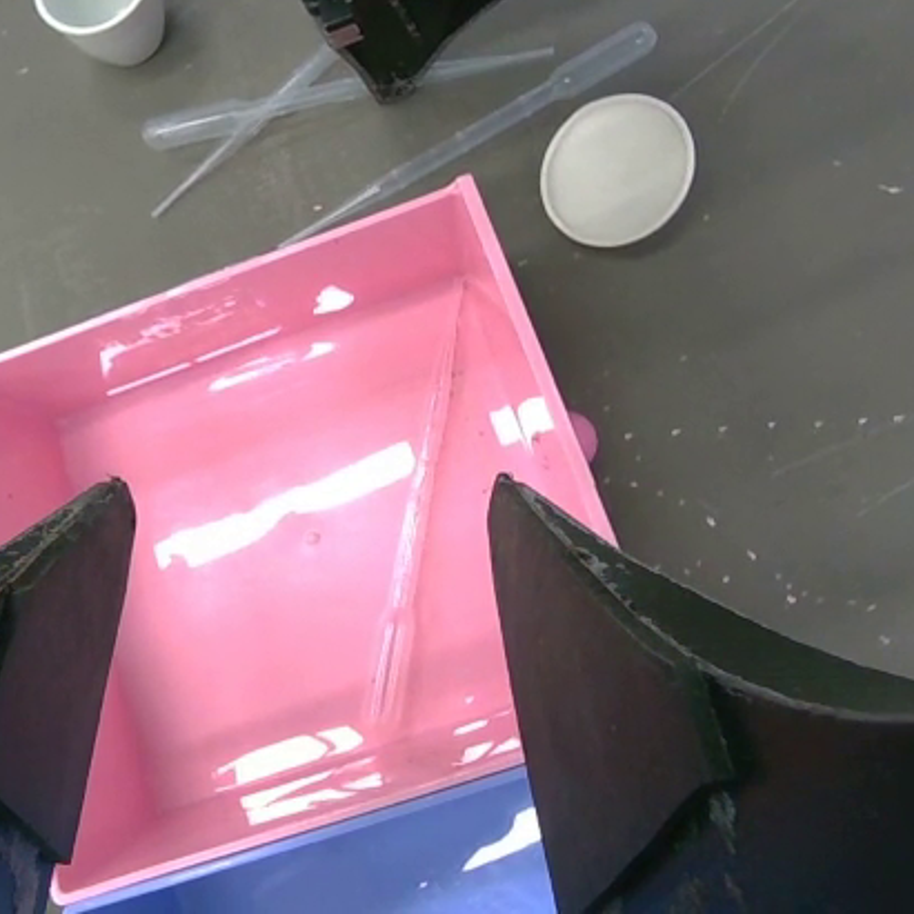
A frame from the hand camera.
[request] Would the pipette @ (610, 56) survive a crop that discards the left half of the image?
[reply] yes
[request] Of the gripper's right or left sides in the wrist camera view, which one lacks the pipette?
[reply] left
